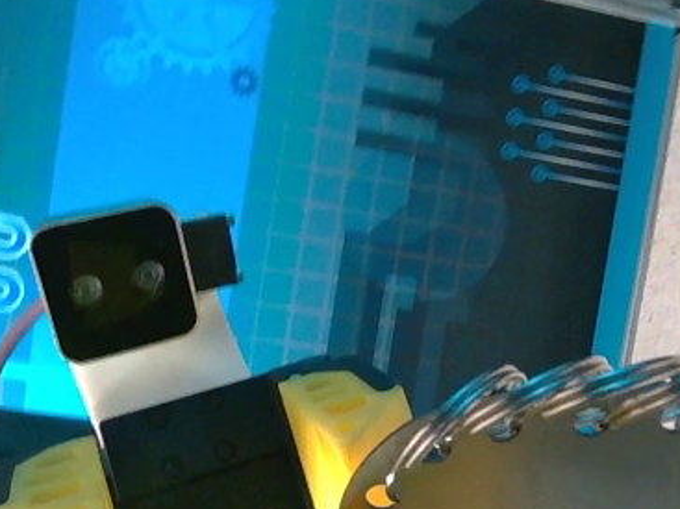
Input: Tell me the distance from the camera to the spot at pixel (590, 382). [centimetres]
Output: 10.9
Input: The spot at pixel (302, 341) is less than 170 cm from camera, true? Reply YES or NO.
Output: YES
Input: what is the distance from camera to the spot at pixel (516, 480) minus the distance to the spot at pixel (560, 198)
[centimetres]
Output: -70.9
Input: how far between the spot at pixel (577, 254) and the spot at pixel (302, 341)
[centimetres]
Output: 32.6
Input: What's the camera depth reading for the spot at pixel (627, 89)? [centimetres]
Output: 82.8
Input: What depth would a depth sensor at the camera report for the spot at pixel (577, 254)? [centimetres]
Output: 82.1
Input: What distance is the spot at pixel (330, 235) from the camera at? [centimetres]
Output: 77.6
